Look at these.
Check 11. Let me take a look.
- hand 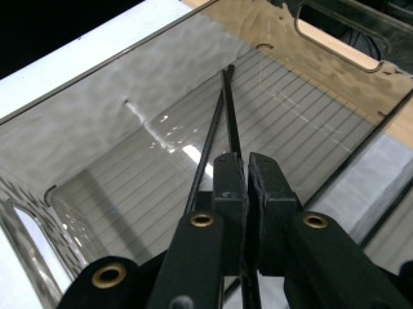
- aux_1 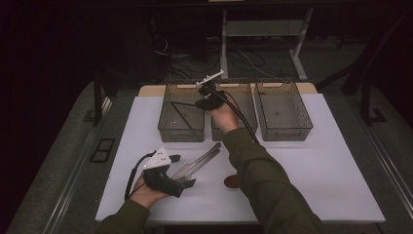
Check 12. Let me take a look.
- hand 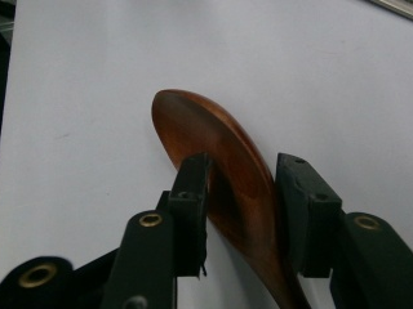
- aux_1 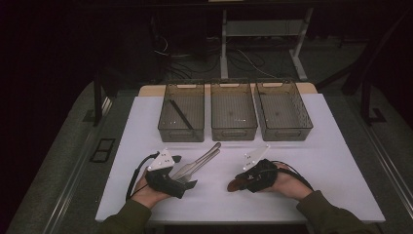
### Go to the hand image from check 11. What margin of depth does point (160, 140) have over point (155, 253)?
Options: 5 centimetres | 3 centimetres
5 centimetres

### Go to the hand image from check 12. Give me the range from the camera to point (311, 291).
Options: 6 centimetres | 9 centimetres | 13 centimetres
9 centimetres

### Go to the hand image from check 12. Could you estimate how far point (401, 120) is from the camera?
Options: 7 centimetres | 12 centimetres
12 centimetres

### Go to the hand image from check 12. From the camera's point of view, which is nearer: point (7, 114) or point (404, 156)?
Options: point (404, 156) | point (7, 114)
point (404, 156)

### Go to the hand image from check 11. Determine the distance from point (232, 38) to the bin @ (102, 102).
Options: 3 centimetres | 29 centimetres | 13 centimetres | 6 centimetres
13 centimetres

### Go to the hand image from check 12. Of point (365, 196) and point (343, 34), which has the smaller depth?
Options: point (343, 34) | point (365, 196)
point (365, 196)

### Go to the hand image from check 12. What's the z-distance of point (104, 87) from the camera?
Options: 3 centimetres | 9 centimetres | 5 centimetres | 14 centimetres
14 centimetres

